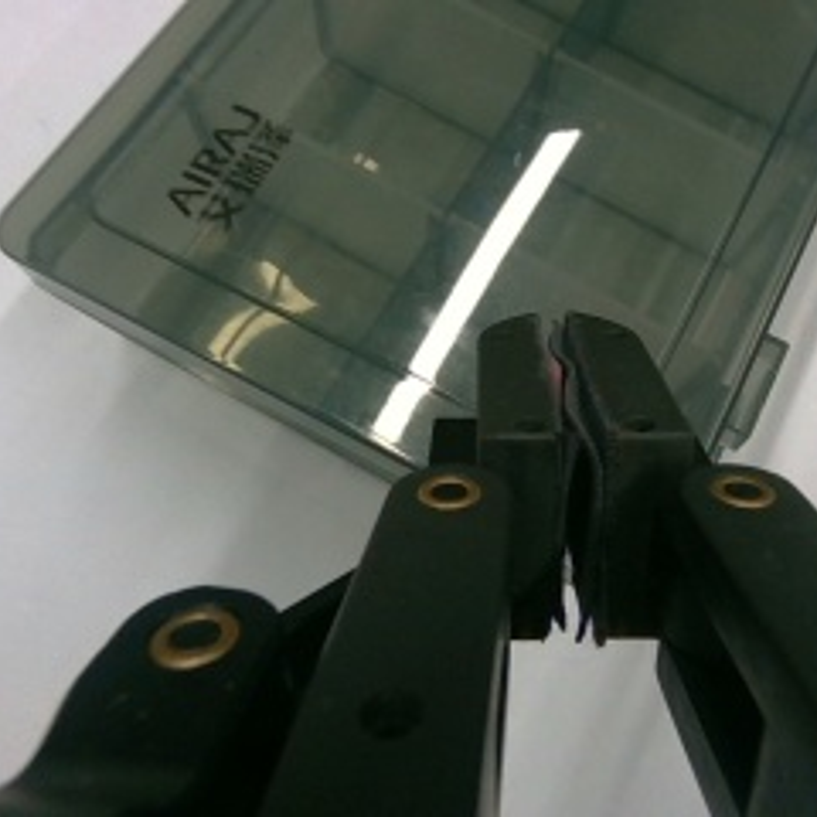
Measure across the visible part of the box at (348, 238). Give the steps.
Physical size: about 15.6 cm
Opposite edges: (1, 238), (808, 238)
Size in pixels = 808 - 1 = 807 px
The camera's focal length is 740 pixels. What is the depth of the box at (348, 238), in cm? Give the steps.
Depth = focal length * physical size / size in pixels = 740 * 15.6 / 807 = 14.3 cm
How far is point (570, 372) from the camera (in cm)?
10.2
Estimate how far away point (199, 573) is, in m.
0.163
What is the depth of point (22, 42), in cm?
19.7
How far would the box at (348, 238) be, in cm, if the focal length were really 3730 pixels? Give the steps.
Depth = focal length * physical size / size in pixels = 3730 * 15.6 / 807 = 72.1 cm
